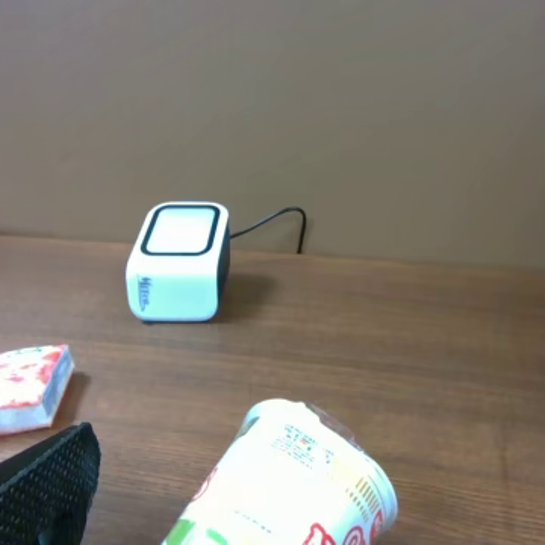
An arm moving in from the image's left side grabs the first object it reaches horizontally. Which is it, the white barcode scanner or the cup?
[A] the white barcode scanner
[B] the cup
A

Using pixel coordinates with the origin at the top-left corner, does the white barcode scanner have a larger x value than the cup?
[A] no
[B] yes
A

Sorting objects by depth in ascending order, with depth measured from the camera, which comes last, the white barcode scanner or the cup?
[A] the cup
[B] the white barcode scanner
B

